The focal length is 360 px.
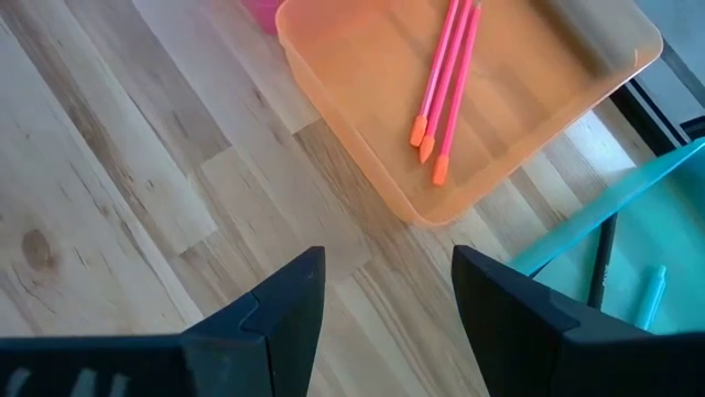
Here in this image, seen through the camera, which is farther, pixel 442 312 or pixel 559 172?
pixel 559 172

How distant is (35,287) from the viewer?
24.8 centimetres

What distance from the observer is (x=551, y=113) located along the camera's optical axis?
1.094 feet

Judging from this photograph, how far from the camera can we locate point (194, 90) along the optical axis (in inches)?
11.45

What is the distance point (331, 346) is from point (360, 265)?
6.5 cm

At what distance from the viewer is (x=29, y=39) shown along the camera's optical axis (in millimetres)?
279

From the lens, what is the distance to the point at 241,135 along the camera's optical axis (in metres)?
0.290

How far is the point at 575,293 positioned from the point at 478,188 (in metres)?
0.124

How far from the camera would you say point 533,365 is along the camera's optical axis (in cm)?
6.6

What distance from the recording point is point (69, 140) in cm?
26.9

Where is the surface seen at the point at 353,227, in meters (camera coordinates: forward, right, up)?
(0.289, -0.005, -0.022)

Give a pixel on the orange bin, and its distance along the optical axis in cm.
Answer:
[364, 131], 30.5 cm

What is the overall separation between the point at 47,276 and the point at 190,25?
0.222 metres

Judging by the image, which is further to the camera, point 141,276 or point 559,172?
point 559,172

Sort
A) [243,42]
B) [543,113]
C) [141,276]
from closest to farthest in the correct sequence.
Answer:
[141,276], [243,42], [543,113]

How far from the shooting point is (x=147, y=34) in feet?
0.963

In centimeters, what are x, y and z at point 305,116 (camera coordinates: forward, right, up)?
(30.1, -4.5, 7.0)

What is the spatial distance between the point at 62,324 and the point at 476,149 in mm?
346
